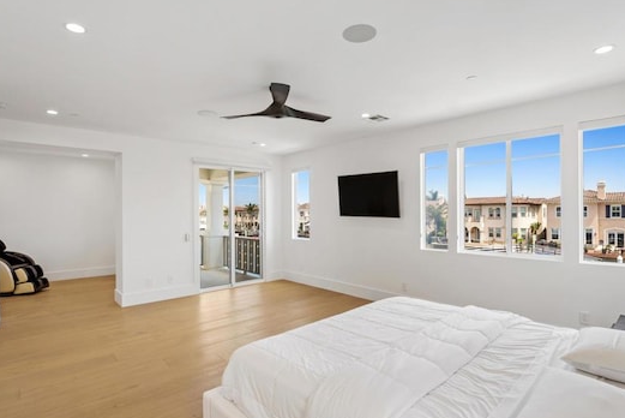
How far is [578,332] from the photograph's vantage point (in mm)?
2282

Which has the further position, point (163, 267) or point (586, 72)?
point (163, 267)

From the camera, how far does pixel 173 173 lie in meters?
5.90

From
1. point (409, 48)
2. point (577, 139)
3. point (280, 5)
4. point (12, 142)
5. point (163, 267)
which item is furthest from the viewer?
point (163, 267)

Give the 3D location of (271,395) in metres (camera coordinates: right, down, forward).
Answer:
(-0.21, 0.97, 1.77)

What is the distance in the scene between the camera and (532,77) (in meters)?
3.18

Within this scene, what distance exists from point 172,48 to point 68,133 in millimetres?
3357

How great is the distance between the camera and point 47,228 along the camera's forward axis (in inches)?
283

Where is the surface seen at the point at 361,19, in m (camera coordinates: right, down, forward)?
(0.32, -1.23, 2.23)

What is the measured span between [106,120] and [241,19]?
129 inches

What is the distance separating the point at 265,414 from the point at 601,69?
12.5 feet

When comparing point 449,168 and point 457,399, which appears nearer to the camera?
point 457,399

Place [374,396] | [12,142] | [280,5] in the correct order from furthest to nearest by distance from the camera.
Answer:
[12,142]
[280,5]
[374,396]

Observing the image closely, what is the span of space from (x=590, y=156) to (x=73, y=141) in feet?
21.6

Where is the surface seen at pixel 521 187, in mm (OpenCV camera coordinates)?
(2561, -256, 4176)

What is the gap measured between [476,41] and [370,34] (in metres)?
0.81

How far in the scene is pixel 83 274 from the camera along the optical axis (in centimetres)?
753

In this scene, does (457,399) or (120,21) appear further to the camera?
(120,21)

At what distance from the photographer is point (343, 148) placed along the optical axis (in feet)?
20.1

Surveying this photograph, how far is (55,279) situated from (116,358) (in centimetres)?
515

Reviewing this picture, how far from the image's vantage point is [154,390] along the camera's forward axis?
2777mm

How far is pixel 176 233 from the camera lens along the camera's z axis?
19.5ft

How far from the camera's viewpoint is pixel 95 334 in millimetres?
4071
